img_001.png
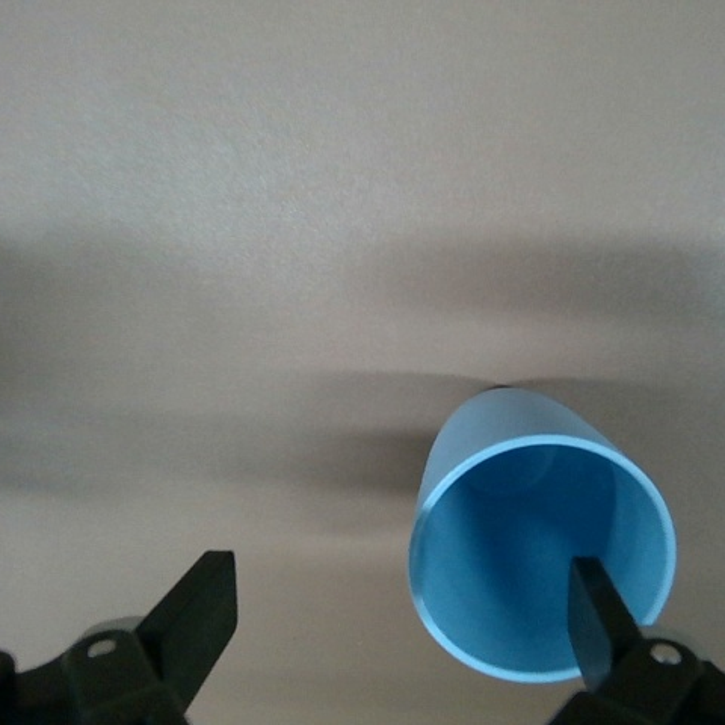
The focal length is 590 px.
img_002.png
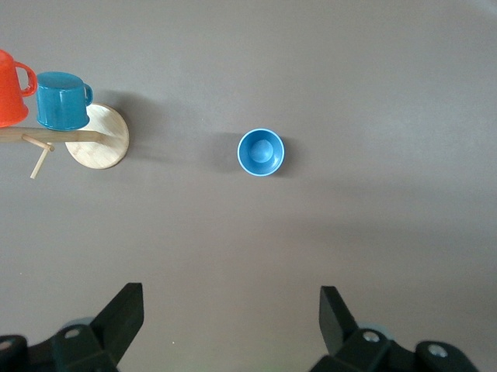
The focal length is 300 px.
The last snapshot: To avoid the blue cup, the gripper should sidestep right.
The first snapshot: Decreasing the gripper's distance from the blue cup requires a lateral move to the right.
